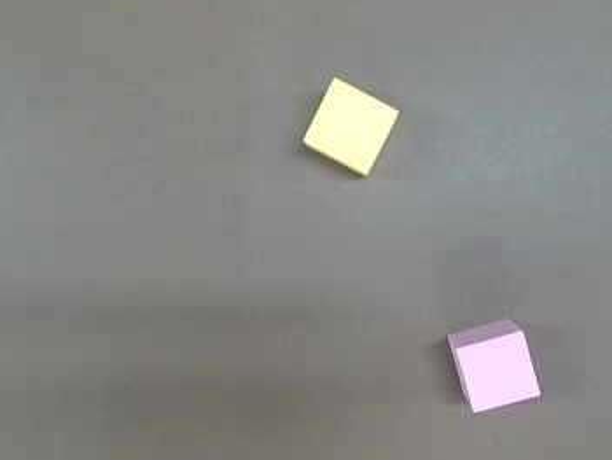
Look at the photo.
The spot at [394, 364] appears at a camera distance of 64 centimeters.
The distance from the camera to the spot at [521, 95] is 62 centimeters.
From the spot at [394, 364] to the spot at [521, 95] it is 28 centimeters.
Along the camera's viewing axis, the spot at [511, 91] is 62 centimeters out.
The real-world distance between the spot at [469, 334] and the spot at [439, 389] is approximately 7 centimeters.
The depth of the spot at [439, 389] is 64 centimeters.
Seen from the camera, the spot at [233, 432] lies at a depth of 66 centimeters.
The segment joining the spot at [602, 93] and the spot at [511, 91] has a length of 8 centimeters.
